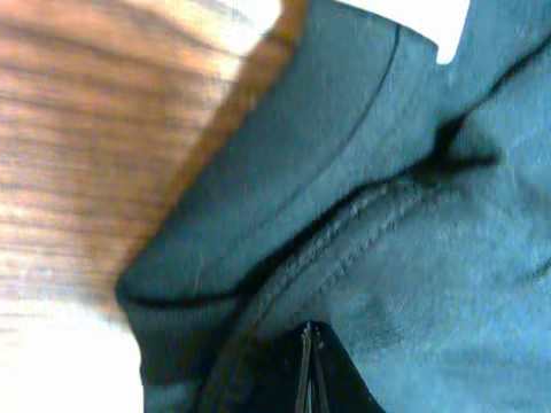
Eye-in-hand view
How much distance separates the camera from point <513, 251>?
4.1 in
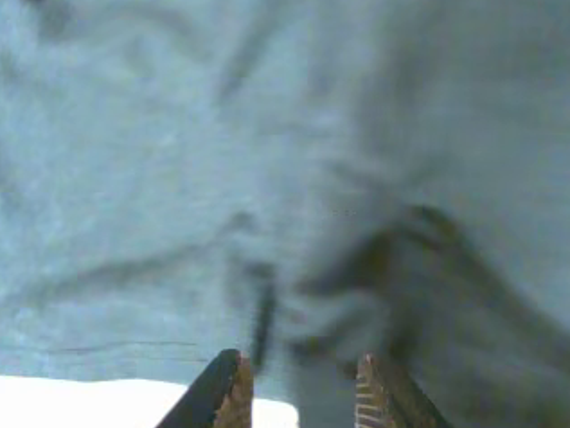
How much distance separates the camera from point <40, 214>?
9.7 in
